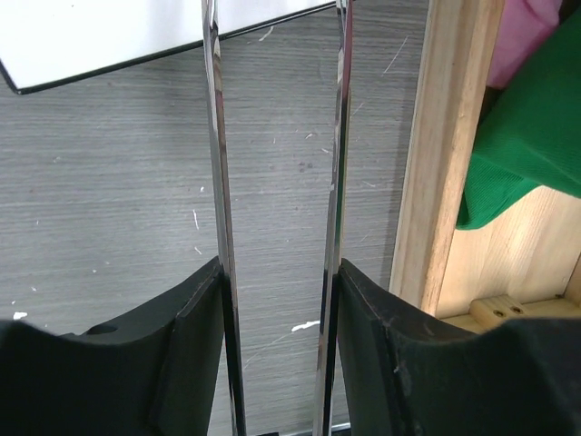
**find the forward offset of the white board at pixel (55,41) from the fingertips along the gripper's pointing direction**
About 11 cm.

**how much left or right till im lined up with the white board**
Left 12 cm.

